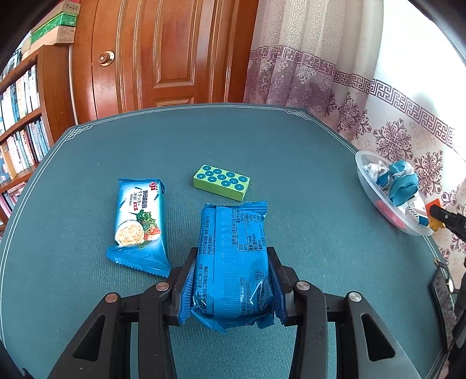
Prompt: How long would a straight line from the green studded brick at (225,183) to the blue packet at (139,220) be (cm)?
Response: 9.9 cm

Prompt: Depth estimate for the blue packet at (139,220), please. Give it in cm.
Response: 14.1 cm

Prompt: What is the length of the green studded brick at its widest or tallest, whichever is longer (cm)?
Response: 6.1 cm

